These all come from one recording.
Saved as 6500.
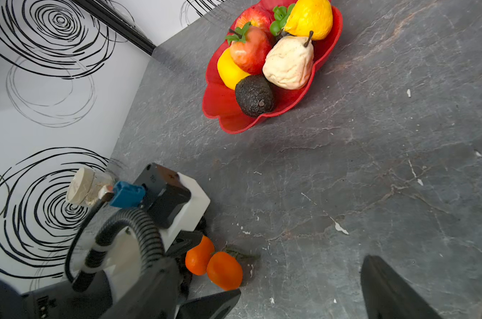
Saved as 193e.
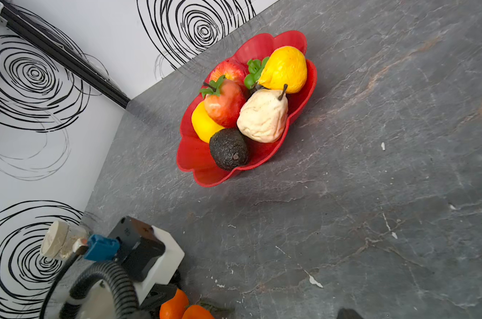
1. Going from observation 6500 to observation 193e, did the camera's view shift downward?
no
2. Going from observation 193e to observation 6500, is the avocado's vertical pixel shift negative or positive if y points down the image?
negative
